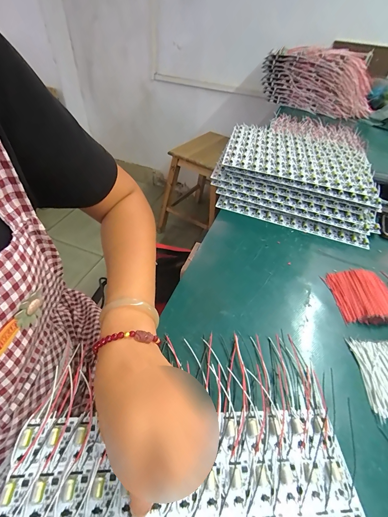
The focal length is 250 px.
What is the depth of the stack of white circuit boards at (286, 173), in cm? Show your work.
Endpoints: (217, 163), (381, 208)
True size: about 37.6 cm
Size in pixels = sqrt((381 - 217)^2 + (208 - 163)^2) = 170 px
Depth = focal length * true size / size in pixels = 250 * 37.6 / 170 = 55.3 cm
